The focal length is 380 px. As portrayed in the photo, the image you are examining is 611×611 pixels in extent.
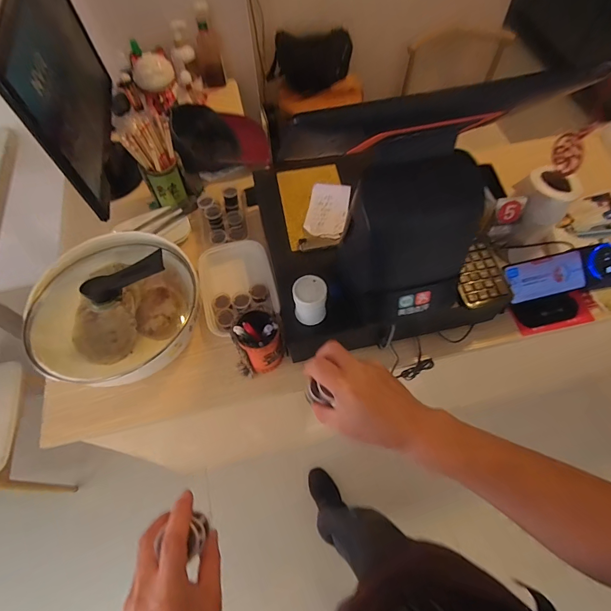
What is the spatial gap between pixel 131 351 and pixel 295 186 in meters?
0.47

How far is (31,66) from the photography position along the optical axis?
0.63 m

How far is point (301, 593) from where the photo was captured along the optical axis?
1136 millimetres

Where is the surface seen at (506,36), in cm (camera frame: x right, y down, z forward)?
(68.2, -91.2, 132.3)

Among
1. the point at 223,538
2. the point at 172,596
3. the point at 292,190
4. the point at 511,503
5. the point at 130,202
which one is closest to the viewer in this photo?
the point at 172,596

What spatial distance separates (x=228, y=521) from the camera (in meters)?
1.21

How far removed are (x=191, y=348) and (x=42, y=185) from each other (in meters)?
1.11

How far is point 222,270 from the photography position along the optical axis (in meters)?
0.83

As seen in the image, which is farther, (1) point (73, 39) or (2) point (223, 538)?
(2) point (223, 538)

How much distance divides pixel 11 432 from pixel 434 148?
1.24m

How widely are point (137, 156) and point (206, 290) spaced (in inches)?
11.87

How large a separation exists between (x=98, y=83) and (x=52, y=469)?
46.22 inches

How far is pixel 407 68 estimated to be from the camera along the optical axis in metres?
1.41

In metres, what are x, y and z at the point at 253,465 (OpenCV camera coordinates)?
(-0.175, 0.541, 1.264)

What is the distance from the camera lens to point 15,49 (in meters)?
0.59

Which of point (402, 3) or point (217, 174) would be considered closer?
point (217, 174)

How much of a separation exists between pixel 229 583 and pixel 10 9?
143.5 centimetres

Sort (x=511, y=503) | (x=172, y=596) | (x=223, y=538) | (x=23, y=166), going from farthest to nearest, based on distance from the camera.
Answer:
(x=23, y=166) → (x=223, y=538) → (x=511, y=503) → (x=172, y=596)

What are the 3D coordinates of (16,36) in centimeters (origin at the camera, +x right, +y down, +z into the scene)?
(-45.4, -42.1, 60.1)

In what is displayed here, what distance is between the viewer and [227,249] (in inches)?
32.71

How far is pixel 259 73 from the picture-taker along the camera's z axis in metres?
1.25

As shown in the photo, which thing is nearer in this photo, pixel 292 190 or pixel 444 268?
pixel 444 268

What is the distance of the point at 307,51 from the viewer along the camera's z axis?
3.738ft
